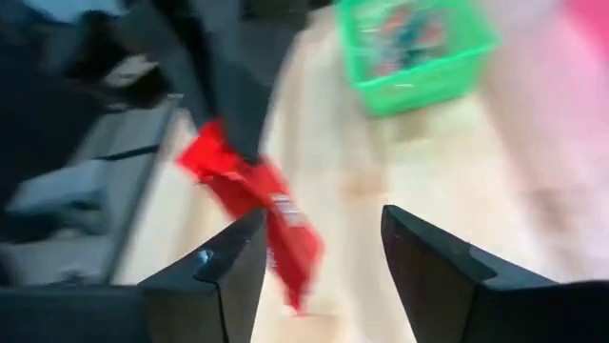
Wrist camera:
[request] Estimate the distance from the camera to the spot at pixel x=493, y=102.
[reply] about 0.265 m
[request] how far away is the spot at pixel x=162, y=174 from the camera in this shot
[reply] about 0.381 m
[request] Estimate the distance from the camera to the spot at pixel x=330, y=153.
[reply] about 0.300 m
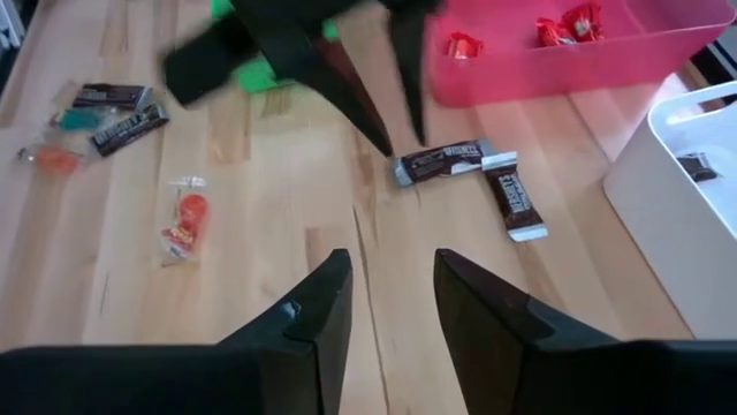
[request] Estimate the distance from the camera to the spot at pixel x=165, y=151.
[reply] about 0.359 m
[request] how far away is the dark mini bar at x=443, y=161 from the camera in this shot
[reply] about 0.323 m
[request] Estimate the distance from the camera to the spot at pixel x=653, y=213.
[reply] about 0.262 m
